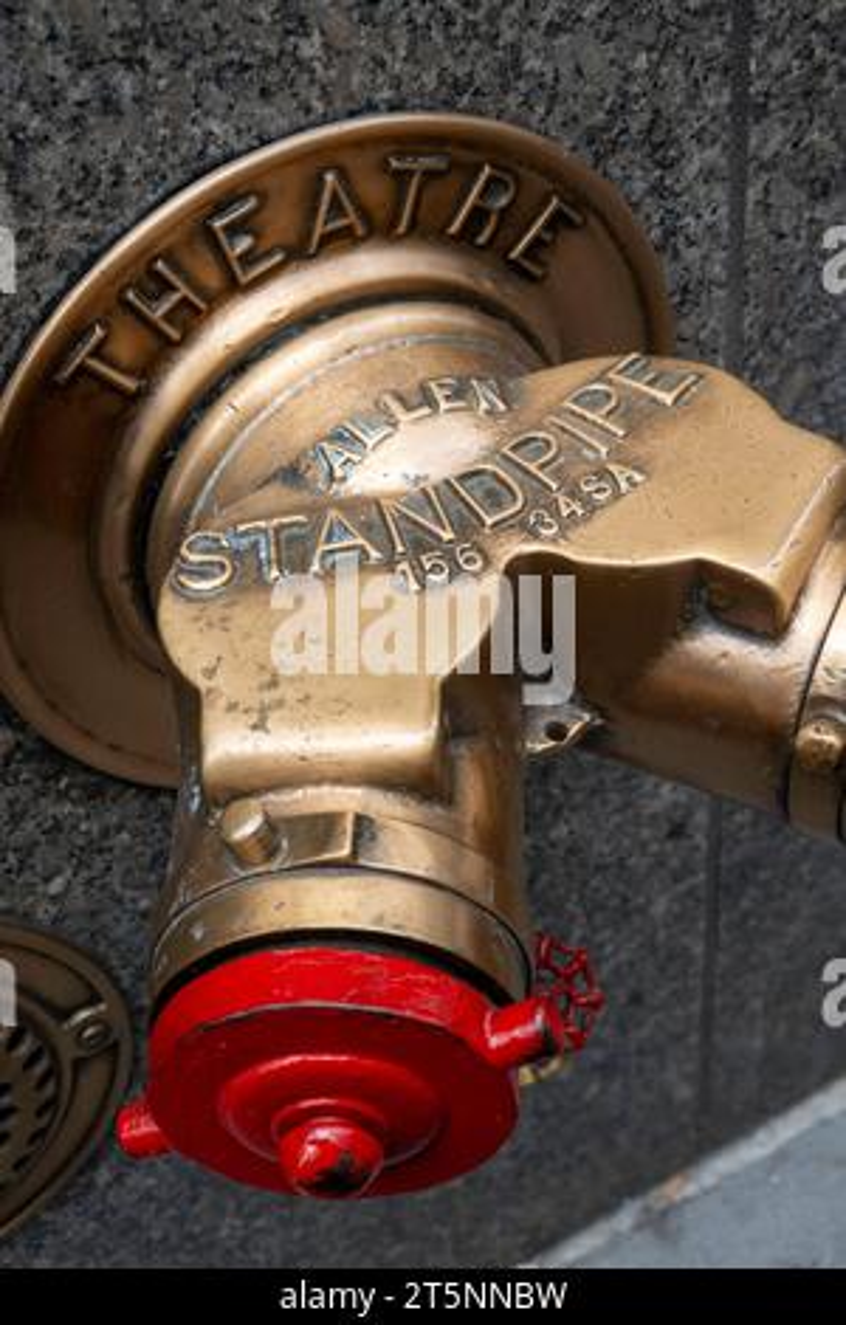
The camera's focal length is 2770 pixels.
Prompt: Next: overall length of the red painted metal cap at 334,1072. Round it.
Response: about 12 cm

